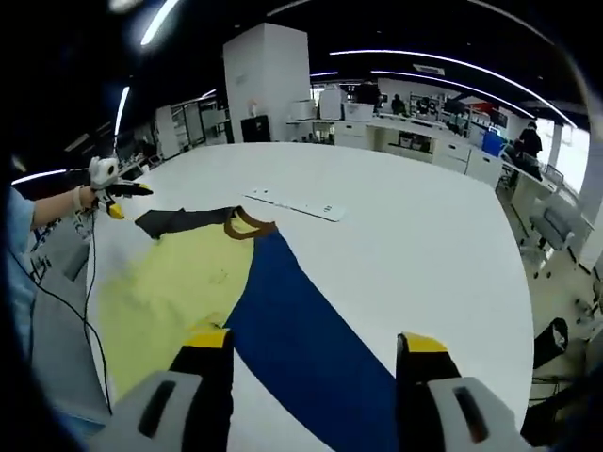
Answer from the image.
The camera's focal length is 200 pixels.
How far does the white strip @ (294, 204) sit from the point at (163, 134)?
about 650.3 centimeters

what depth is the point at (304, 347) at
about 20.8 centimeters

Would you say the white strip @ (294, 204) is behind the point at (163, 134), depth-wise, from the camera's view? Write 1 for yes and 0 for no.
0

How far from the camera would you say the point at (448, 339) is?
about 18.9 centimeters

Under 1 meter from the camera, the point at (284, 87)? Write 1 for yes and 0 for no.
0

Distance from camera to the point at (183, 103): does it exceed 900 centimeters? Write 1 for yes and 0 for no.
0

